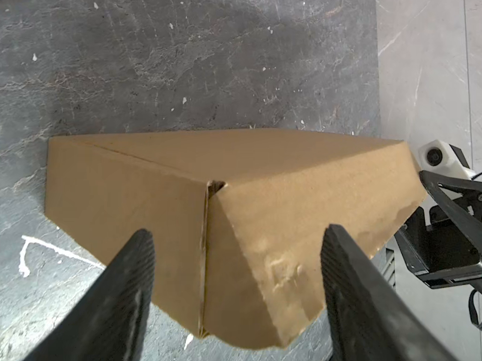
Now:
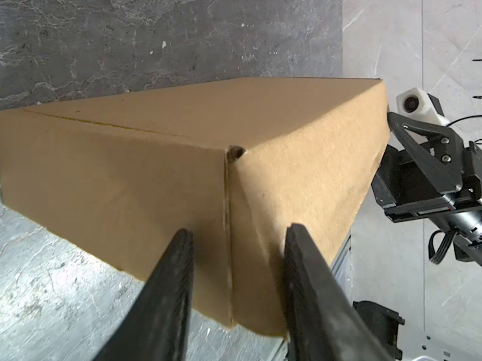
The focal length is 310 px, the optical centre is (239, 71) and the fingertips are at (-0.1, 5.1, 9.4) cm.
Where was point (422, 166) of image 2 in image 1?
[460, 224]
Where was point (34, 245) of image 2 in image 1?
[68, 291]
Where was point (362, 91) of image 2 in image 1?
[372, 149]
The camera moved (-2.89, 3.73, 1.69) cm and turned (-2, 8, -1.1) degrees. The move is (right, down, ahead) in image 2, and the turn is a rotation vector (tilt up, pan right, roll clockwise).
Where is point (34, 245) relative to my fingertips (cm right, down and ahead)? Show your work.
In image 1: (68, 291)
Lens distortion: small, but non-square pixels can throw off triangulation
Depth ≈ 19.1 cm
Right of the camera ≈ -12.6 cm
Down from the camera ≈ 10.0 cm
Offset = (right, down, depth) - fingertips = (-12.6, 10.0, 19.1) - (-0.1, 5.1, 9.4) = (-12.5, 4.9, 9.7) cm
Between the fingers? no
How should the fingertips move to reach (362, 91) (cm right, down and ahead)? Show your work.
In image 1: (372, 149)
Lens distortion: small
Without the rotation = (372, 149) rotated by (2, -8, 1.1) degrees = (321, 136)
Shift in y = 136 - 91 = 45 px
Pixels from centre = 136 - 71 = 65 px
Depth = (focal length · move down - pixels from centre · move ahead) / shift = (310 · 3.73 - 65 · 1.69) / 45 = (1156.3 - 109.85) / 45 = 1046.45 / 45 = 23.3 cm
Right of the camera = (x - centre x) · depth / focal length = (362 - 239) · 23.3 / 310 = 9.2 cm
Down from the camera = (y - centre y) · depth / focal length = (91 - 71) · 23.3 / 310 = 1.5 cm
Offset = (right, down, depth) - fingertips = (9.2, 1.5, 23.3) - (-0.1, 5.1, 9.4) = (9.3, -3.6, 13.9) cm
Between the fingers? no
